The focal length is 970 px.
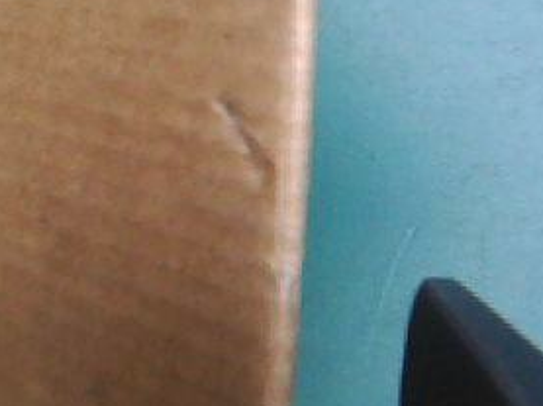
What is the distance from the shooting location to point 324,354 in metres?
0.23

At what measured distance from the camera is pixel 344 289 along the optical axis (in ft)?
0.73

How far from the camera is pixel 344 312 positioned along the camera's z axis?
224 millimetres

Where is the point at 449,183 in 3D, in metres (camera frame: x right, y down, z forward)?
(0.039, -0.005, 0.218)

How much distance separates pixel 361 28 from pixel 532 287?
68 mm

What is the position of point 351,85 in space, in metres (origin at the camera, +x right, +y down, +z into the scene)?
(0.018, -0.026, 0.214)

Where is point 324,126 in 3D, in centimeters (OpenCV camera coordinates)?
(1.2, -1.7, 21.5)

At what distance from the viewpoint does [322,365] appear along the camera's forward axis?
0.23 meters

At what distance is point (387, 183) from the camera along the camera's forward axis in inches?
8.58

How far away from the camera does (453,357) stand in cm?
10.7

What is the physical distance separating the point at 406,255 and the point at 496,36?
0.05 m

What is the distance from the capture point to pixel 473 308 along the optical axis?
0.11m

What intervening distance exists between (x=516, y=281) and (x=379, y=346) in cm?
3.3

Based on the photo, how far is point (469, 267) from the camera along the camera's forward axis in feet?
0.73

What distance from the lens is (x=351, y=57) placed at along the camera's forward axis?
0.696 feet
